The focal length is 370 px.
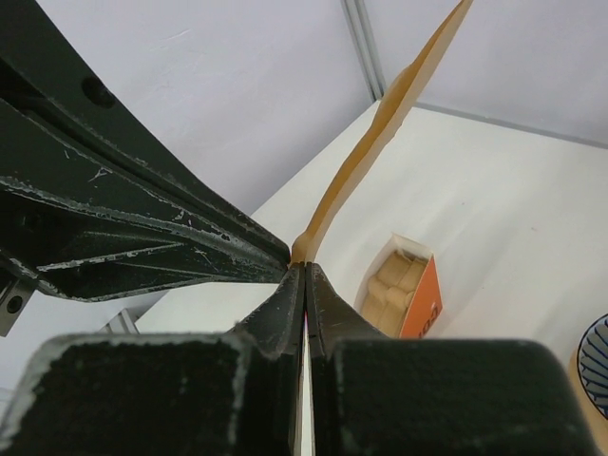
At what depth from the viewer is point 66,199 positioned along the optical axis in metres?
0.092

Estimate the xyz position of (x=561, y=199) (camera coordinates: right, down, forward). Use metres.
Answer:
(0.357, -0.042, 0.517)

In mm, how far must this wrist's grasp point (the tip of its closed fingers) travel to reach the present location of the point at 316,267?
13

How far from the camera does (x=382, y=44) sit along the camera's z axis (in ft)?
2.523

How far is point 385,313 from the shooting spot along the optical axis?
40.5 centimetres

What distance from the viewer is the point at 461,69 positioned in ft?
2.186

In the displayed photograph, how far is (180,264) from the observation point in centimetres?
13.1

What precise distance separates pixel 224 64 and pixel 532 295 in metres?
0.601

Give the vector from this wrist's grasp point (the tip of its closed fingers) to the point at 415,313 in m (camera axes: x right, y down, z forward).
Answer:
(0.120, 0.076, 0.260)

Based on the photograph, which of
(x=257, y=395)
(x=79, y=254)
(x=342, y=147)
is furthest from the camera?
(x=342, y=147)

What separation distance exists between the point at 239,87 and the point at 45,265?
63.7 centimetres

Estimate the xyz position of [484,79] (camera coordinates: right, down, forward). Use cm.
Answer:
(30.8, -26.3, 64.2)

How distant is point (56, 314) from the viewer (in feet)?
2.201

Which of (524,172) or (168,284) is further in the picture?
(524,172)

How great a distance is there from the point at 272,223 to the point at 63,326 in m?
0.435

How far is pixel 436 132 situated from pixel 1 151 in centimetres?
72.1

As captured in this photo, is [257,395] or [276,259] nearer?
[257,395]

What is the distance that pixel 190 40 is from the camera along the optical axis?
0.606m

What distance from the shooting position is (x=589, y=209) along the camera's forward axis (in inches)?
19.40

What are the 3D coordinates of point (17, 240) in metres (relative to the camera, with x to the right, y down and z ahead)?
(-0.087, 0.003, 0.110)

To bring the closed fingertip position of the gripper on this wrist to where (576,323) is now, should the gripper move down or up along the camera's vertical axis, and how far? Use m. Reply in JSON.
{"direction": "down", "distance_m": 0.089}

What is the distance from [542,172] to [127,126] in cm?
61.1

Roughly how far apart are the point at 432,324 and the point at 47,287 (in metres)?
0.443

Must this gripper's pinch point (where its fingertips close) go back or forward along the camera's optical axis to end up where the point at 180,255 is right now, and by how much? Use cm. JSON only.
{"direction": "back", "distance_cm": 2.3}

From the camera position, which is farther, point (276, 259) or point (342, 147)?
point (342, 147)

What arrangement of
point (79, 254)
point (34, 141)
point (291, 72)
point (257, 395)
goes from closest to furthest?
point (257, 395)
point (34, 141)
point (79, 254)
point (291, 72)

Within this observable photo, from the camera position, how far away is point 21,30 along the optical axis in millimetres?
88
